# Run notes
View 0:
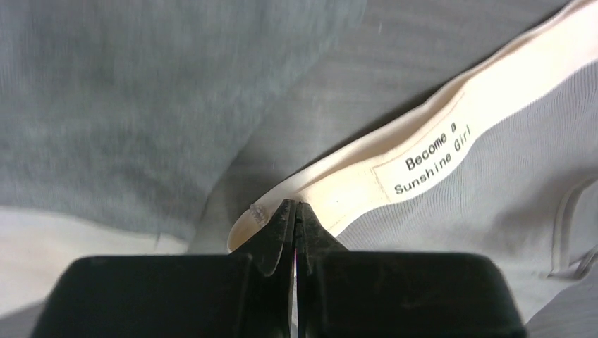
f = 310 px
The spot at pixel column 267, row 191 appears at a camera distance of 14.6 centimeters.
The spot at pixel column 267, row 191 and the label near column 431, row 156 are 8.5 centimeters apart.
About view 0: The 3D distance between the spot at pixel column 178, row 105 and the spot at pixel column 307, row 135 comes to 5.7 centimeters.
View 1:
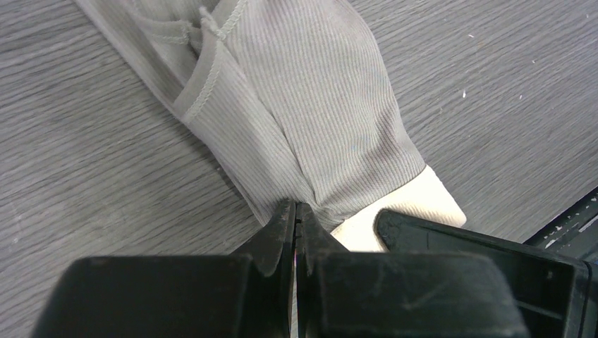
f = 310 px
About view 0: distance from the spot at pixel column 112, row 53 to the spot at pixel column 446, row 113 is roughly 14.9 centimeters
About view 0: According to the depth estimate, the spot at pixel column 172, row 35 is 11.0 centimeters from the camera.
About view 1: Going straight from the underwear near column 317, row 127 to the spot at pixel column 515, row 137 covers 15.4 centimeters.
